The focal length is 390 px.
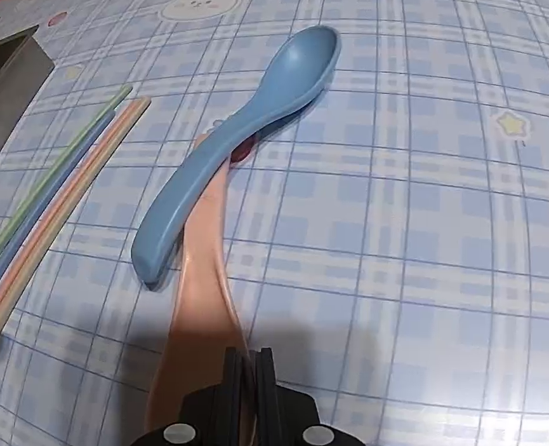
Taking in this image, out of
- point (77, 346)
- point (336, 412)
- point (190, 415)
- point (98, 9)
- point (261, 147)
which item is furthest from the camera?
point (98, 9)

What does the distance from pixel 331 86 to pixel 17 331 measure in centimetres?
19.9

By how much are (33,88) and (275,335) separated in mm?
266

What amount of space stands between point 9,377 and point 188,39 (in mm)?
227

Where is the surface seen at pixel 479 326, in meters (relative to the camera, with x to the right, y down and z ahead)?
(0.073, 0.035, 0.121)

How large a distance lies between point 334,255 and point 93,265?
0.354 ft

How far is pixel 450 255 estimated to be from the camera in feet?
0.444

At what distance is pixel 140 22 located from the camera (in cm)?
26.4

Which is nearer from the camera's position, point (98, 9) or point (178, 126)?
point (178, 126)

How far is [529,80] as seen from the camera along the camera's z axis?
166 mm

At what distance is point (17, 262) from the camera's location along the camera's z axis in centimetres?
17.2

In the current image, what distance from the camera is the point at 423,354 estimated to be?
12.1cm

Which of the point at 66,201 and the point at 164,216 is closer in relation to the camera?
the point at 164,216

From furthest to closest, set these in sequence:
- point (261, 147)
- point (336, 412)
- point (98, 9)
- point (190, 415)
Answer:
1. point (98, 9)
2. point (261, 147)
3. point (336, 412)
4. point (190, 415)

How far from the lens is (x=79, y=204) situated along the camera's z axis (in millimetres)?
186

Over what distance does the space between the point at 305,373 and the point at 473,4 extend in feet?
0.797

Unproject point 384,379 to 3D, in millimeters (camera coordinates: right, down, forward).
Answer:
(38, 52, 120)

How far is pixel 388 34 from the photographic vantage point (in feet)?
0.652

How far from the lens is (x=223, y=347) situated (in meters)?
0.132

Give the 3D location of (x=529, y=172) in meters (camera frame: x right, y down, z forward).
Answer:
(0.111, -0.024, 0.144)

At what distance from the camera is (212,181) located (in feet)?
0.536

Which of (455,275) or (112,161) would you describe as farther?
(112,161)

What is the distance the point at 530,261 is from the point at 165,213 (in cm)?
14.4
